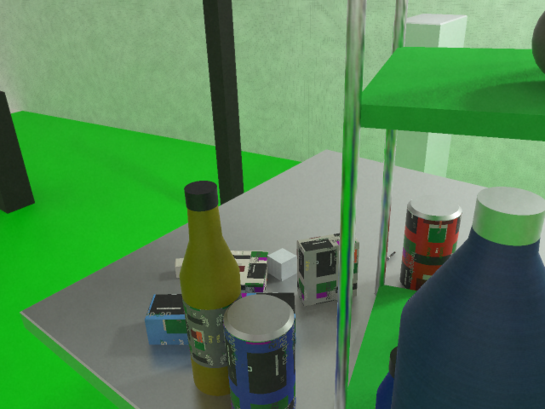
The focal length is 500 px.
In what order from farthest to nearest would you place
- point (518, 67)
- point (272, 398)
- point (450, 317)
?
point (272, 398) > point (518, 67) > point (450, 317)

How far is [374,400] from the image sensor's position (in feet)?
1.66

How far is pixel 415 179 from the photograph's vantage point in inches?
39.72

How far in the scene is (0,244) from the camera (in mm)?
2468

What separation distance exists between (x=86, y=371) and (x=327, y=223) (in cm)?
44.8

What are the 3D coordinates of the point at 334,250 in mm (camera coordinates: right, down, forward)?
(78, 58, 637)

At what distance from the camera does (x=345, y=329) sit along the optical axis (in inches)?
17.20

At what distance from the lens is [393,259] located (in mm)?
758

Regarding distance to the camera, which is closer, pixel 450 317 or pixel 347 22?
pixel 450 317

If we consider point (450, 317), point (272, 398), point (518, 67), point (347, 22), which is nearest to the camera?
point (450, 317)

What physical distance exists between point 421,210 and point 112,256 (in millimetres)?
1964

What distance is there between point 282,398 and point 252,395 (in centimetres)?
3.0

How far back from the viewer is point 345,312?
429mm

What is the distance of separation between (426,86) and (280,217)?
520 millimetres

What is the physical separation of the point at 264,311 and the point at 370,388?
14.8 centimetres

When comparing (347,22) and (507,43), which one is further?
(507,43)

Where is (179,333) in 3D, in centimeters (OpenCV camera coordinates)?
(-11.1, 15.4, 59.7)

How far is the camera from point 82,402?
157.8cm

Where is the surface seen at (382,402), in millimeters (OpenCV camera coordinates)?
(86, 155, 398)

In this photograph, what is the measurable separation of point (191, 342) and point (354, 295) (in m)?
0.25

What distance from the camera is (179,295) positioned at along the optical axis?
628mm

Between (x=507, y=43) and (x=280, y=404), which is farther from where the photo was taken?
(x=507, y=43)

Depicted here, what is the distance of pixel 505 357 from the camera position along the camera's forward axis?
23.8 centimetres
